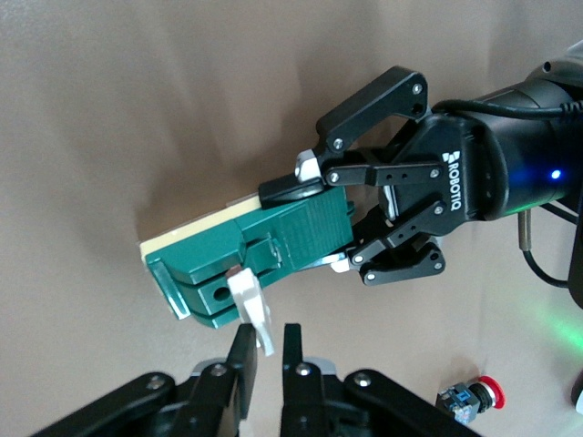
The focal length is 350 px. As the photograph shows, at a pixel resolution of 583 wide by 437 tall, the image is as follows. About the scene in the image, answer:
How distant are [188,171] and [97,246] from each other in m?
0.06

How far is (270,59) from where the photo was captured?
190mm

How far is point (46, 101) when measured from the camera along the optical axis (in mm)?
158

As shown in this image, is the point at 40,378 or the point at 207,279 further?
the point at 40,378

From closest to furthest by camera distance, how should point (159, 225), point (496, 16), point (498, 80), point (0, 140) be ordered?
1. point (0, 140)
2. point (159, 225)
3. point (496, 16)
4. point (498, 80)

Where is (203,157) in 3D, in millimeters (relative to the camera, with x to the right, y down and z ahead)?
(-50, -35, 196)

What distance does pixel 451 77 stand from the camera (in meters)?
0.24

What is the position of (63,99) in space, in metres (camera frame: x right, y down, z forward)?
(-0.106, -0.055, 0.160)

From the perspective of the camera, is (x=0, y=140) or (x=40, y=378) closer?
(x=0, y=140)

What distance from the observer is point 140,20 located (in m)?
0.16

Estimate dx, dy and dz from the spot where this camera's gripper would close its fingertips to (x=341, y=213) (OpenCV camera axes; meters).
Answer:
(0.040, -0.064, 0.051)

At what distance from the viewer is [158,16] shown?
16.2 cm

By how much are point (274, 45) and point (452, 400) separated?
16.59 inches

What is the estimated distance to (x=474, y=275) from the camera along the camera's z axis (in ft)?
1.15

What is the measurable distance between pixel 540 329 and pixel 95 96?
55.5cm

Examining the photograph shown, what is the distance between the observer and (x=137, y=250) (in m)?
0.20

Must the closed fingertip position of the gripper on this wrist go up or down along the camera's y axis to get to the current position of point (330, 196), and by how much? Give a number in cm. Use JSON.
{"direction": "up", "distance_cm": 7.4}

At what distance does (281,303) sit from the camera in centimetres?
26.1

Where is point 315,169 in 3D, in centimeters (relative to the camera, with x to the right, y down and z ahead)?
(1.2, -2.8, 19.5)

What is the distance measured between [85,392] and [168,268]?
120 millimetres

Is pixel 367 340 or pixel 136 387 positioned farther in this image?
pixel 367 340

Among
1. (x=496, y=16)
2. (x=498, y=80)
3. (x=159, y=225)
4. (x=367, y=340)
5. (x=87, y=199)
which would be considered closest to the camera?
(x=87, y=199)

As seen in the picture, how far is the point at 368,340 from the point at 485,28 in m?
0.26

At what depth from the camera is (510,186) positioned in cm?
18.4

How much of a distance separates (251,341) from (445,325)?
285mm

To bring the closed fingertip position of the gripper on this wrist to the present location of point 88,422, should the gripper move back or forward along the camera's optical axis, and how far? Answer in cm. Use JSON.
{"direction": "back", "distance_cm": 7.1}

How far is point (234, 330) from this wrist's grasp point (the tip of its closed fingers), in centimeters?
9.7
